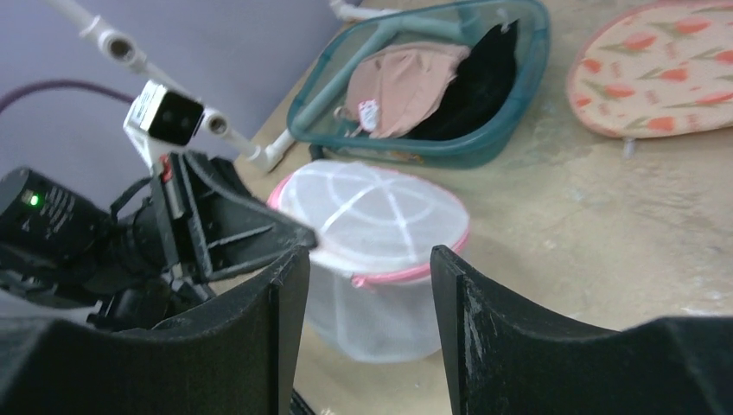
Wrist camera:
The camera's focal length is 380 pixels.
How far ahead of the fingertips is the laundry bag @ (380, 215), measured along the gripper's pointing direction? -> Approximately 0.096 m.
